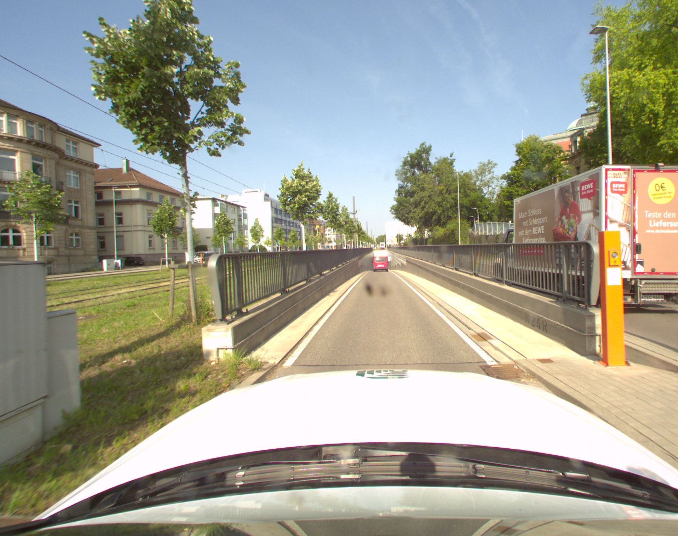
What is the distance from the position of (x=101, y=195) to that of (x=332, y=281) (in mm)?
54282

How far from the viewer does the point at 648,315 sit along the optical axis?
562 centimetres

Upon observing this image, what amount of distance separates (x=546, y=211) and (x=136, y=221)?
2278 inches

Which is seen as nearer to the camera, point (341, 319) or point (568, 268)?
point (568, 268)

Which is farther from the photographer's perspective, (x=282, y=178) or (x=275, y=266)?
(x=282, y=178)

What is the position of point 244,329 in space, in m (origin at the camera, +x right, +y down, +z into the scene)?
(-1.37, 0.89, 5.02)

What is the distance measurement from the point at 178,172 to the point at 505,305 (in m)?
7.32

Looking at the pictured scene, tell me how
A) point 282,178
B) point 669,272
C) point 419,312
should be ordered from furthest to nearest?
1. point 282,178
2. point 419,312
3. point 669,272

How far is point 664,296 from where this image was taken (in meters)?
5.34

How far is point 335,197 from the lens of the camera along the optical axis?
1025 inches

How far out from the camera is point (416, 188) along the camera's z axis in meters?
59.9

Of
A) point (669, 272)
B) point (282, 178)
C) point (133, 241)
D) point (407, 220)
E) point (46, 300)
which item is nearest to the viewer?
point (46, 300)

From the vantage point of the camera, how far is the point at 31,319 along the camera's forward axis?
2.70m

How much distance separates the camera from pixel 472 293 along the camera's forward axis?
922 cm

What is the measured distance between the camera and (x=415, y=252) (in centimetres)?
2501

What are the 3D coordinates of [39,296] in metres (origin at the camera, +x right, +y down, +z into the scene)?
(-2.25, 0.21, 2.74)

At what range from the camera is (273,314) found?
20.7ft

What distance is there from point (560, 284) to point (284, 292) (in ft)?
18.9

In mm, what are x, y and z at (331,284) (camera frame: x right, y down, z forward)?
(-211, 709, 13899)

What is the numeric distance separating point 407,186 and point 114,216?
5534 cm

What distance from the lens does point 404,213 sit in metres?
70.7

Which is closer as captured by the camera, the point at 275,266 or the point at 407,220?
the point at 275,266

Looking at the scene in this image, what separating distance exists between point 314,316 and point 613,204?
6.63 meters
